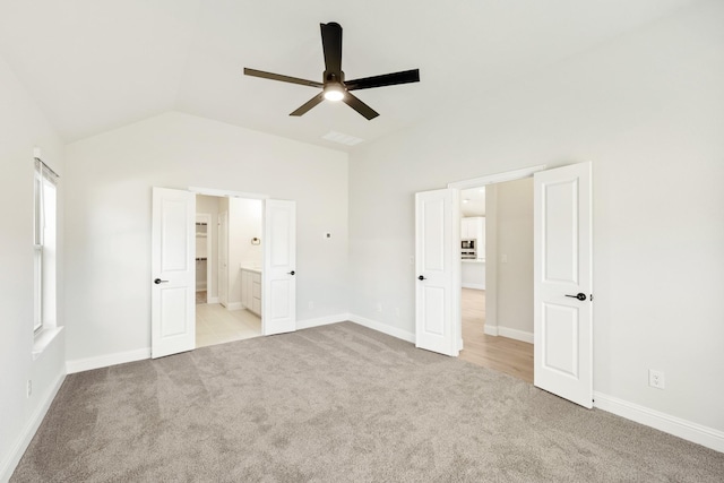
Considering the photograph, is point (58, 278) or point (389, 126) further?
point (389, 126)

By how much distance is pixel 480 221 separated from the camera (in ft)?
36.6

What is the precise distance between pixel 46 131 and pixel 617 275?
5.17 metres

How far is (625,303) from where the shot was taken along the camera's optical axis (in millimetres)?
2680

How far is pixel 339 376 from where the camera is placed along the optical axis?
3451 millimetres

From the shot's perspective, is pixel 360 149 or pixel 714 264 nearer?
pixel 714 264

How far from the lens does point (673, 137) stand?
244 centimetres

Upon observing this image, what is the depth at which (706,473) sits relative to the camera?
6.54ft

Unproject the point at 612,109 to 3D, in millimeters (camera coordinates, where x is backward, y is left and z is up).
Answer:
(-2738, -2154, 1138)

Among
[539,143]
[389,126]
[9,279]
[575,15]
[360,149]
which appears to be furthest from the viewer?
[360,149]

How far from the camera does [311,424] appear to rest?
2.53 m

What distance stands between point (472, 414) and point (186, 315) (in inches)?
143

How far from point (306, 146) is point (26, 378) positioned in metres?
4.35

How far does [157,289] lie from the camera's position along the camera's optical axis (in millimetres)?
4016

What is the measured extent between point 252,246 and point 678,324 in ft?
23.1

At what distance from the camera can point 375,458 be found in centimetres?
213

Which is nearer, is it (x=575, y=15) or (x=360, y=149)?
(x=575, y=15)

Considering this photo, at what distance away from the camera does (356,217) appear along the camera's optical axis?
5.76m

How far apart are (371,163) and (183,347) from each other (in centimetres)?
391

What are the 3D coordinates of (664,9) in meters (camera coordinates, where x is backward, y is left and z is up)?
(-2.39, -2.27, 1.74)

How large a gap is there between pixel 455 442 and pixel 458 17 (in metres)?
3.20

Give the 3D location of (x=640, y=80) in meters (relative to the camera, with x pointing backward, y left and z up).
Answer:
(-2.59, -2.27, 1.31)

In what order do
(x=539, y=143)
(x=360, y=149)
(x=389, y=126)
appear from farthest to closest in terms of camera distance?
(x=360, y=149)
(x=389, y=126)
(x=539, y=143)
